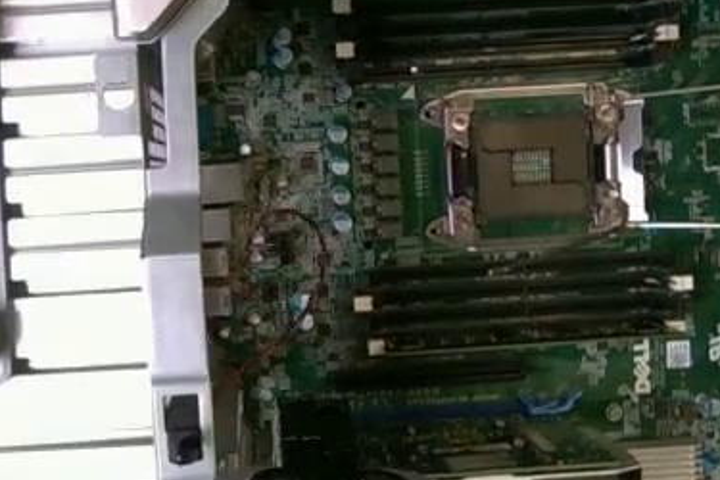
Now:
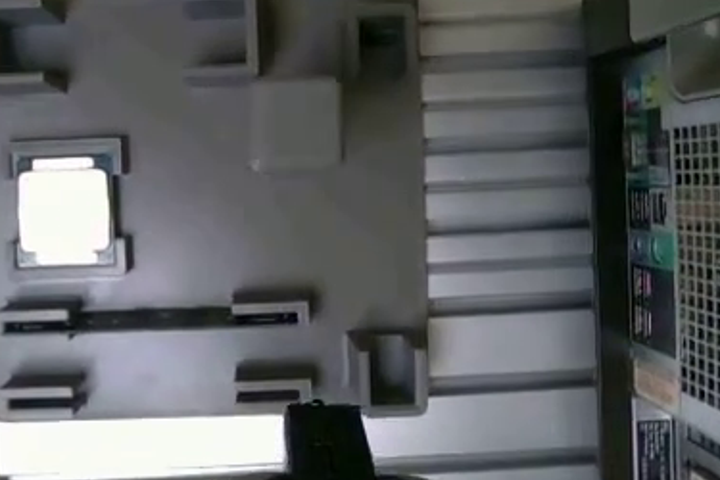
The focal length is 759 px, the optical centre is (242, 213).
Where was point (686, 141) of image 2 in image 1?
hidden
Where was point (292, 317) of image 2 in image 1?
out of view
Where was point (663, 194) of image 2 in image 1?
hidden
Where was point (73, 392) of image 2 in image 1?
out of view
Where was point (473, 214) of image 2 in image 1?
[56, 196]
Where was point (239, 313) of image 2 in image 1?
out of view
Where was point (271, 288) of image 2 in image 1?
out of view
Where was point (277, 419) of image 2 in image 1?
out of view
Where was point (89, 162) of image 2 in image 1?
out of view
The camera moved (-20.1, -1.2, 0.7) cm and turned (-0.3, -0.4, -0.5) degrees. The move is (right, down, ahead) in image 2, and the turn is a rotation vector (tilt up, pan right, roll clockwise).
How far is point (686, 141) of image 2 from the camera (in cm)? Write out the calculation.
Same point in image 1: hidden, so can't triangulate
Depth by eye ≈ 29.8 cm
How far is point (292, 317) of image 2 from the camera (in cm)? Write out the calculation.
Same point in image 1: out of view, so can't triangulate
Depth by eye ≈ 34.3 cm
